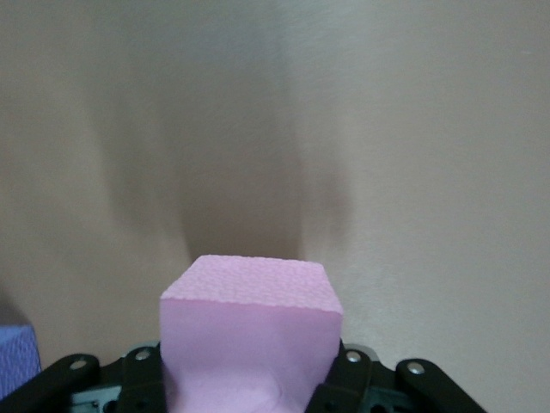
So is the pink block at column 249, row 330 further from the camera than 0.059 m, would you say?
Yes.
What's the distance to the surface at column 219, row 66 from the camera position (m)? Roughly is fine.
Close to 0.19 m.
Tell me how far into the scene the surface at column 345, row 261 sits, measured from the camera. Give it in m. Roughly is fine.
Approximately 0.20 m.
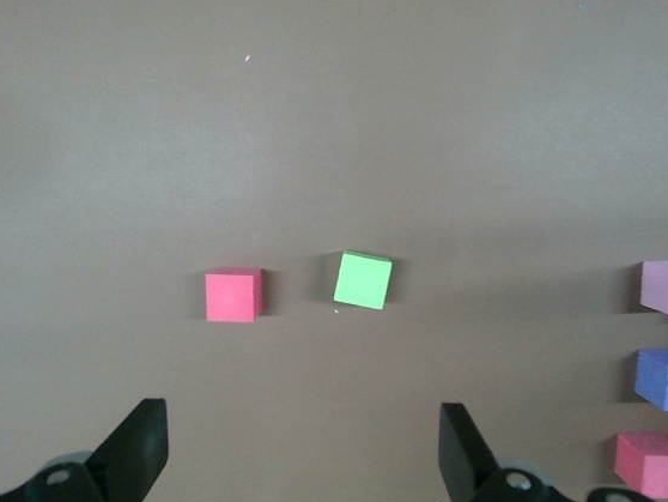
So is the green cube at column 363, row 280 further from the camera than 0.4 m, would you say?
Yes.
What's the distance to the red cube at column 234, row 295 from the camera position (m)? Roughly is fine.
Close to 0.57 m.
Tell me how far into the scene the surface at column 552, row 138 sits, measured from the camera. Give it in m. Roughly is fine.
Approximately 0.60 m.
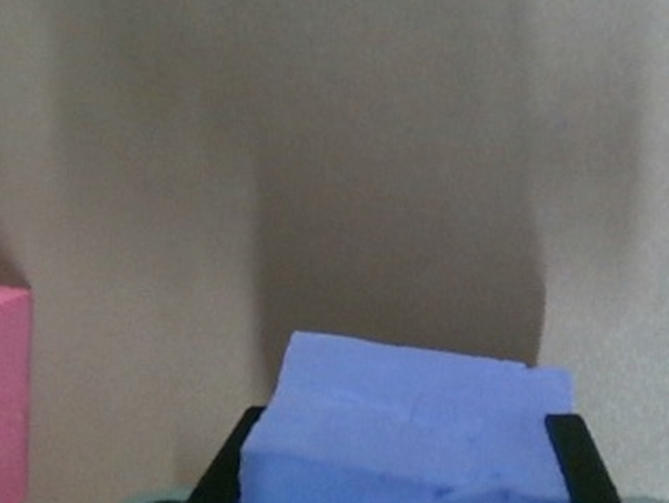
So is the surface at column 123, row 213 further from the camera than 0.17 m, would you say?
Yes.
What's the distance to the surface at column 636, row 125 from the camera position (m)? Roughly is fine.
Close to 0.19 m.
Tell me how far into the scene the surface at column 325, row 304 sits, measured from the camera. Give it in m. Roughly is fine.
Approximately 0.21 m.
